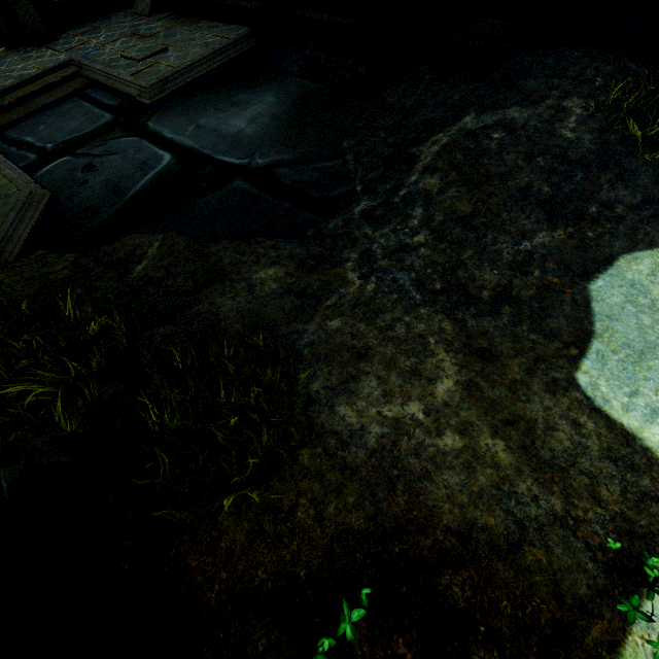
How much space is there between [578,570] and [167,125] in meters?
8.35

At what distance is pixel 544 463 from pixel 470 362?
0.92 m

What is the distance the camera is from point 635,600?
175 cm

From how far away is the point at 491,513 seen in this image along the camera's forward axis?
212 cm

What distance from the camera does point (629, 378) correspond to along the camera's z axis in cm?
264

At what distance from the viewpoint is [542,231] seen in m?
3.60

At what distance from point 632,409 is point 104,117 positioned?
9.61 m

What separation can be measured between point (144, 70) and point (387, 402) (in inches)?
352

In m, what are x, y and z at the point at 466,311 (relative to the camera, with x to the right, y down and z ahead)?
(1.38, -0.18, 3.31)

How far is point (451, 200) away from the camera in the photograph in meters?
4.02

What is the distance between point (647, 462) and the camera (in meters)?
2.26

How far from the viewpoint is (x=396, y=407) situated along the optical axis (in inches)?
106

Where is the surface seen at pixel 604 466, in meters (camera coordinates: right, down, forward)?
(1.90, 0.95, 2.28)

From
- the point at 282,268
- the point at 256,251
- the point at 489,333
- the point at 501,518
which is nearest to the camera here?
the point at 501,518

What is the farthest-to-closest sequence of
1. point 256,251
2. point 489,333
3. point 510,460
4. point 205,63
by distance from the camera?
point 205,63 > point 256,251 > point 489,333 > point 510,460

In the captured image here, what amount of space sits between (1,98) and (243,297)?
8.79 m

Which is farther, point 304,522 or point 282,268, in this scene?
point 282,268

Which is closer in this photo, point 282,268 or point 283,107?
point 282,268

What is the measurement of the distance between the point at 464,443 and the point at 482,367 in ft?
2.44

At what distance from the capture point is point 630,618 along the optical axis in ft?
5.63

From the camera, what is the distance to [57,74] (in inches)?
305

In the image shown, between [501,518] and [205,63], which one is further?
[205,63]

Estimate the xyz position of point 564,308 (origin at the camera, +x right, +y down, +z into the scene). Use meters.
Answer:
(2.23, -0.20, 3.12)
